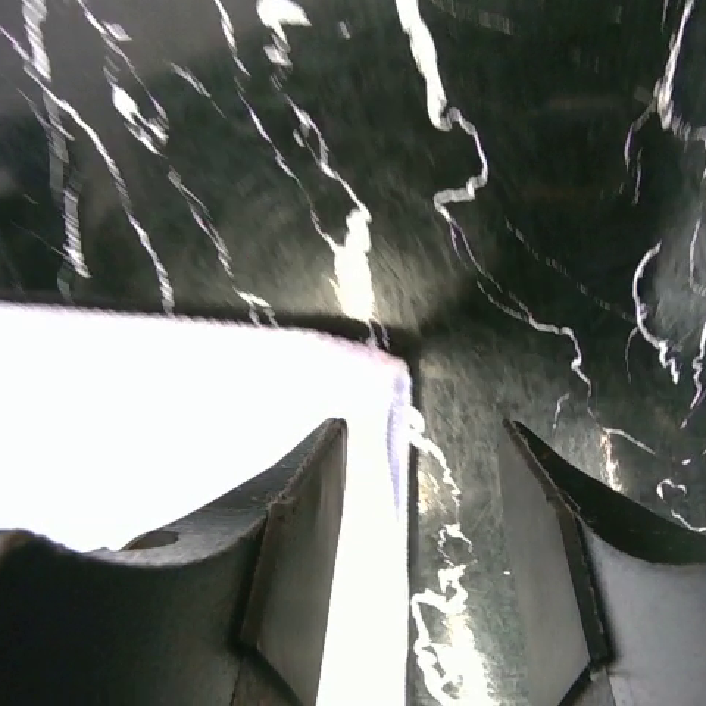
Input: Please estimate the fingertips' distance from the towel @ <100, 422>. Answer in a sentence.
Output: It's 0.140 m.
